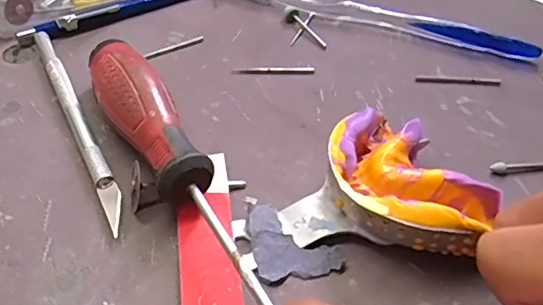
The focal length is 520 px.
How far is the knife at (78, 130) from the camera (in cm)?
23.9
